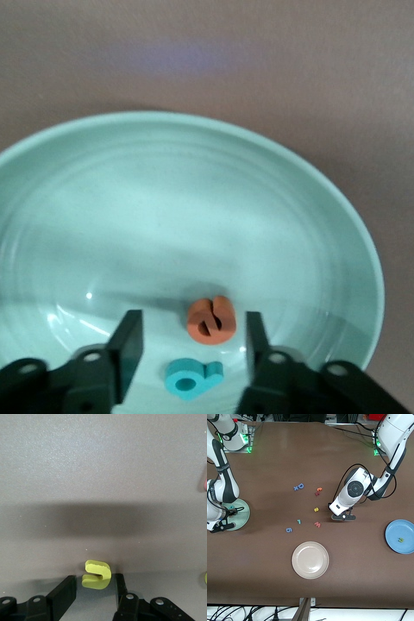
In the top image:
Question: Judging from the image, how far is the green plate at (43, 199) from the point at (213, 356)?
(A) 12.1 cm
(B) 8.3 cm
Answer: (A)

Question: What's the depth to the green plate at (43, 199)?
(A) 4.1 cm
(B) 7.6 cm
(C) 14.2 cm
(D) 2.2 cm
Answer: (C)

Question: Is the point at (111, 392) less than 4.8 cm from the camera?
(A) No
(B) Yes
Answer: (A)

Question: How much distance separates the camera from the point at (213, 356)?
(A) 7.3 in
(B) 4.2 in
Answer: (A)

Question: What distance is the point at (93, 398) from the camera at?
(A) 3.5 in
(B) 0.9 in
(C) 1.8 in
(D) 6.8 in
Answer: (A)

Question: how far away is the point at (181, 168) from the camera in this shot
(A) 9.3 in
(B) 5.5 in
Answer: (B)

